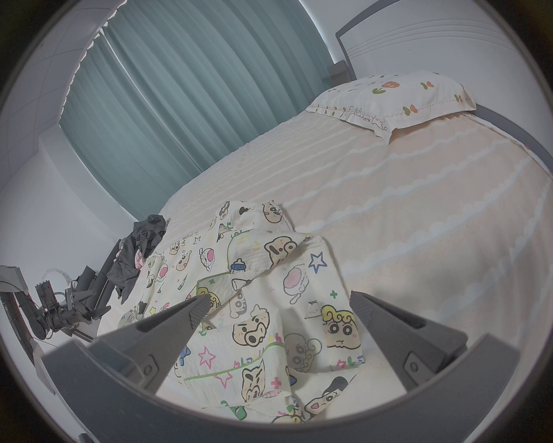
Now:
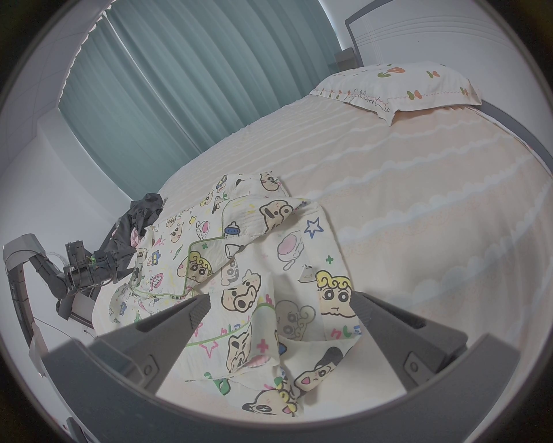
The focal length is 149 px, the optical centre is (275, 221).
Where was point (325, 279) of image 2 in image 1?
[330, 313]
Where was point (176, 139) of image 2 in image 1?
[176, 158]
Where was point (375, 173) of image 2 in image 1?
[376, 201]
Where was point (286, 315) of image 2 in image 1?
[295, 347]
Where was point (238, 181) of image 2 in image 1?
[241, 209]
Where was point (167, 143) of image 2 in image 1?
[167, 162]
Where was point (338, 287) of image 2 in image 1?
[342, 321]
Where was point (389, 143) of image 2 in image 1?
[388, 165]
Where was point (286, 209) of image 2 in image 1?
[290, 246]
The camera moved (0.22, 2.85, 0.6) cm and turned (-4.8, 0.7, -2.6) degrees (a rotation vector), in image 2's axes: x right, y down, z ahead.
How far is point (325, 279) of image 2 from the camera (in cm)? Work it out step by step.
Same point in image 1: (330, 313)
Lens distortion: too large to triangulate
Depth ≈ 13.1 cm
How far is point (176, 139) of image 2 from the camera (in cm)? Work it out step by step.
Same point in image 1: (176, 158)
Lens distortion: too large to triangulate
Depth ≈ 129.4 cm
